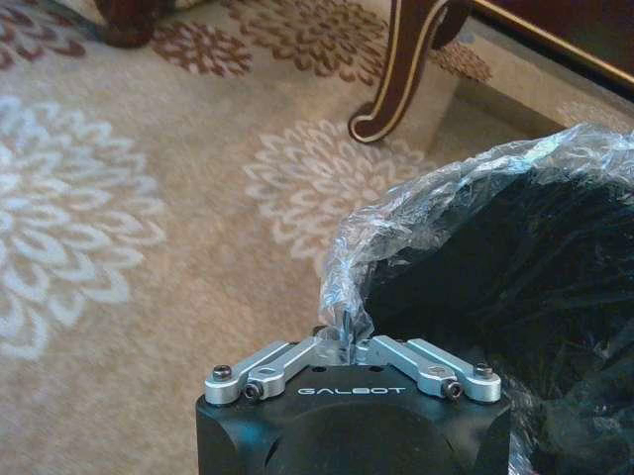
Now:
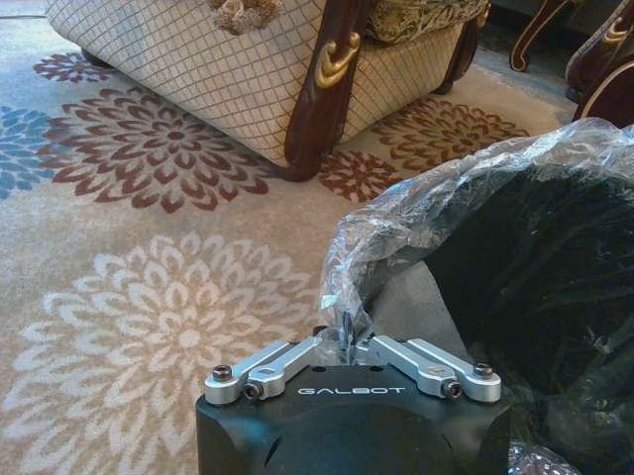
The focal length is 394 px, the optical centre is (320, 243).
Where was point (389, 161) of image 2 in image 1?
[238, 37]
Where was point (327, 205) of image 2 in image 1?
[161, 75]
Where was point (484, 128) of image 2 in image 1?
[345, 14]
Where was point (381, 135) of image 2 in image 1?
[231, 9]
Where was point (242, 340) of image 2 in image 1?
[42, 204]
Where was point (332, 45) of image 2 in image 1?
out of view
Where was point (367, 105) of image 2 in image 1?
out of view
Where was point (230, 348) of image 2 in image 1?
[26, 212]
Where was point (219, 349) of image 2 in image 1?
[11, 213]
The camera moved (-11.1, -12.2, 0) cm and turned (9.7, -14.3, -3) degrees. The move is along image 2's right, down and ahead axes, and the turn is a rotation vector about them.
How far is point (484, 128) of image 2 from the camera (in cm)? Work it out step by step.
Same point in image 1: (345, 14)
Lens distortion: small
Corrected for the turn = (345, 14) rotated by (-9.7, 14.3, 3) degrees = (452, 91)
Parallax in y = 91 − 128 = -37 px
Pixels from centre = 91 − 243 = -152 px
Depth = (focal length × move down − pixels from centre × move ahead) ÷ parallax = (394 × (-12.2) − (-152) × 0) ÷ (-37) = (-4806.8 − 0) ÷ (-37) = -4806.8 ÷ (-37) = 129.9 cm
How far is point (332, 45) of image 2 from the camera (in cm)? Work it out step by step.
Same point in image 1: out of view, so can't triangulate
Depth ≈ 69.8 cm
